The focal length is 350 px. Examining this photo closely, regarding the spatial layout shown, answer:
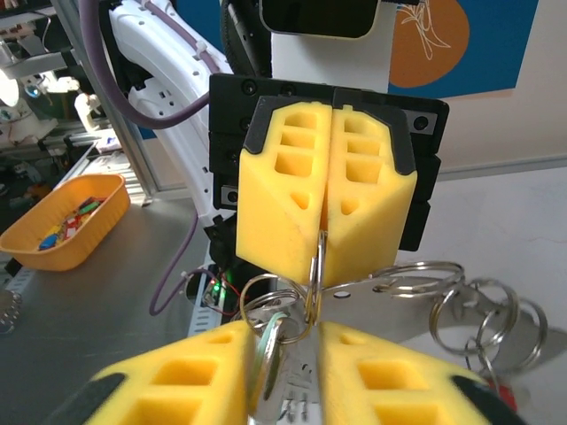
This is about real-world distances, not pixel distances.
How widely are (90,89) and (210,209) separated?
0.889 meters

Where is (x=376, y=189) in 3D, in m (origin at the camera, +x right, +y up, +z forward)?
(0.024, 0.006, 0.090)

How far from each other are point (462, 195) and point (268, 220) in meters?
0.657

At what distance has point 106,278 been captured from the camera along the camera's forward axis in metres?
0.613

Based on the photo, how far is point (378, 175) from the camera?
0.098 metres

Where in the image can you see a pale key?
(264,359)

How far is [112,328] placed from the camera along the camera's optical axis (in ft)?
1.727

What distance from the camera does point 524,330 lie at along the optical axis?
0.431 m

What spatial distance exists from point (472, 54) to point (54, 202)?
892 millimetres

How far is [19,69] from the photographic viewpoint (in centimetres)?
70.8

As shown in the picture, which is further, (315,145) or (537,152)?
(537,152)

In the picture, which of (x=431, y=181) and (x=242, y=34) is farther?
(x=242, y=34)

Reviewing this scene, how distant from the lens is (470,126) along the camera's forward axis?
0.734 meters

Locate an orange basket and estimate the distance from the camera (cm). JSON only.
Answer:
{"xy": [62, 220], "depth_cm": 75.1}

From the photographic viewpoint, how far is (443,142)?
75.9 centimetres

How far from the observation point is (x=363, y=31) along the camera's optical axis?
12.9cm

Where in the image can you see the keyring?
(416, 266)

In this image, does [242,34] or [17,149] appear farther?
[17,149]

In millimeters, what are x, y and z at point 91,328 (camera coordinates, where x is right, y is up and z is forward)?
(-293, -180, 532)

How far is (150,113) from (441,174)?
1.918 ft
